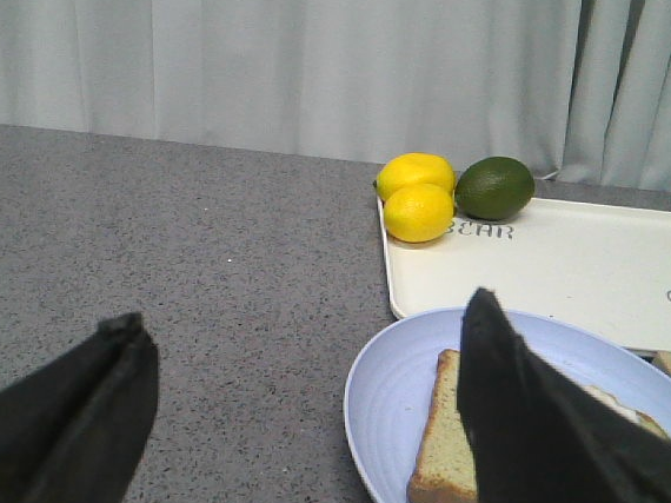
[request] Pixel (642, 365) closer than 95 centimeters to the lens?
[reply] Yes
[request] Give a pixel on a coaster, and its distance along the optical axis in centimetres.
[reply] No coaster in this image
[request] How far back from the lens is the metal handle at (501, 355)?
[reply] Not found
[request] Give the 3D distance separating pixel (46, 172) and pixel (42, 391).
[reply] Roughly 62.9 centimeters
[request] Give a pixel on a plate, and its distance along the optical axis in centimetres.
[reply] (391, 398), 37.5 centimeters
